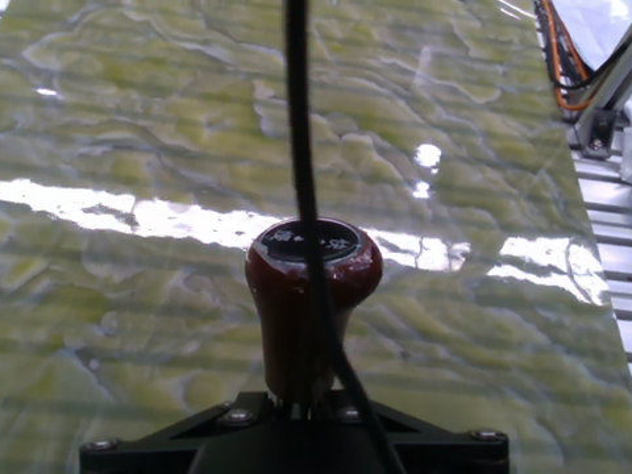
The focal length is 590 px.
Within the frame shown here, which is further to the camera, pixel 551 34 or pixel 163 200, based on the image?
pixel 551 34

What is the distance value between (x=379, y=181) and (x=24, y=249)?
0.311 metres

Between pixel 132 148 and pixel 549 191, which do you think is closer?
pixel 132 148

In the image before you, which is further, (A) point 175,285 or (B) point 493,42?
(B) point 493,42

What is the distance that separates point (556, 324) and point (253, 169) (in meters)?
0.295

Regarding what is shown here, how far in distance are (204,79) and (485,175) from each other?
29.7cm

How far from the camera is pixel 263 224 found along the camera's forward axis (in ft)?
1.676

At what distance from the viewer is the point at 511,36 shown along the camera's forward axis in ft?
2.401

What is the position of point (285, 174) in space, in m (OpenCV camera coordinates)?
(-0.029, -0.058, 0.547)

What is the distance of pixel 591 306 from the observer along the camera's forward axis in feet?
1.708

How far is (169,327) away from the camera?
0.445 m

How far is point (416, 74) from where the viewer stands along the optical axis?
0.661 m

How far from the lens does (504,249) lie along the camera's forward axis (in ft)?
1.772

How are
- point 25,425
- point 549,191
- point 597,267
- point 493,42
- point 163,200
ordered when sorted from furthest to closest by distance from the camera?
point 493,42 → point 549,191 → point 597,267 → point 163,200 → point 25,425

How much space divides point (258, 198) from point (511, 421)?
0.896 ft

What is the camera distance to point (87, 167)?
516 mm

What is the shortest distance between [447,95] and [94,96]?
0.364 metres

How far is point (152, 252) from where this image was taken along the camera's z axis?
479 mm

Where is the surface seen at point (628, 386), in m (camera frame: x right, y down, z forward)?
(0.249, 0.119, 0.481)

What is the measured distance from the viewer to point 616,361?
492 mm

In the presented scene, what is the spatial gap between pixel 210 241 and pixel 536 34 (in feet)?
1.663

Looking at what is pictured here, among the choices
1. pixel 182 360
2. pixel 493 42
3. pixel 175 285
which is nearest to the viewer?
pixel 182 360

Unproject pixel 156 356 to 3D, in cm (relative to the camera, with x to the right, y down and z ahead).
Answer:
(-11.6, 8.6, 43.1)
